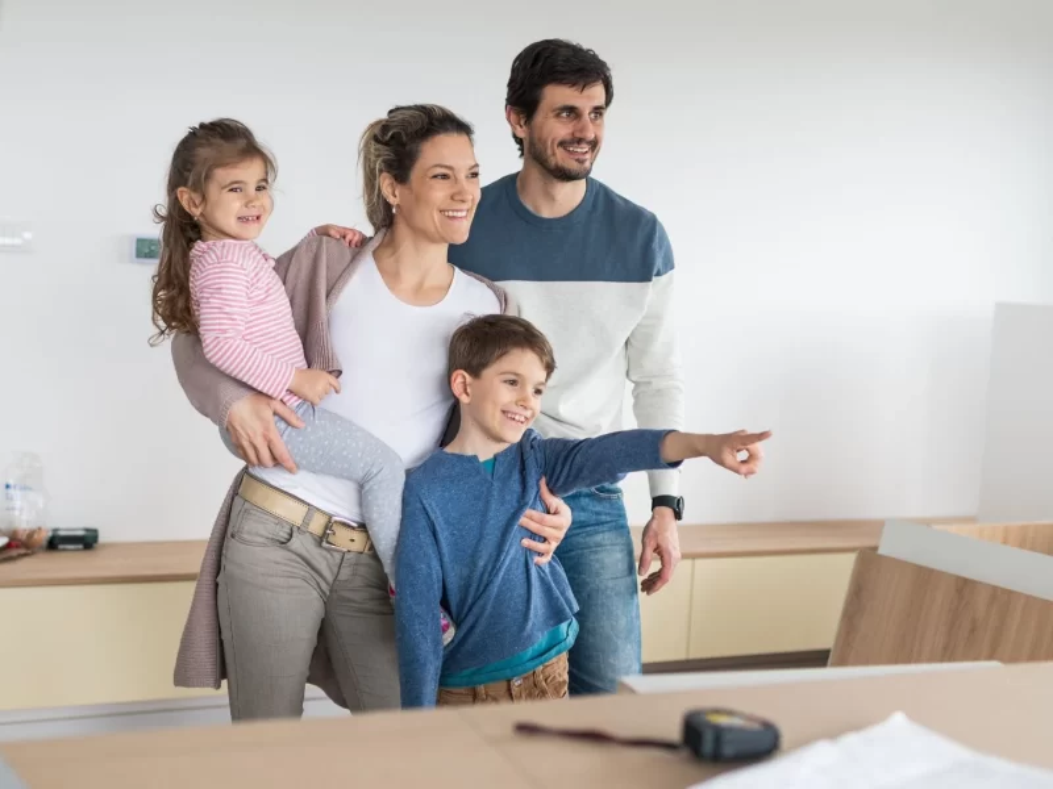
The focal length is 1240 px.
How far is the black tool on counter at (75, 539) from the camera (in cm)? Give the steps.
Edge pixels: (47, 539), (98, 538)
Real span ≈ 14.1 cm
Apparent span = √((98 − 47)² + (539 − 538)²) = 51 px
Depth = focal length × real span ÷ apparent span = 1240 × 14.1 ÷ 51 = 342.8 cm
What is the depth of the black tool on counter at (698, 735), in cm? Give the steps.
Edge pixels: (515, 732), (780, 732)
Real span ≈ 22.1 cm
Apparent span = 780 − 515 = 265 px
Depth = focal length × real span ÷ apparent span = 1240 × 22.1 ÷ 265 = 103.4 cm
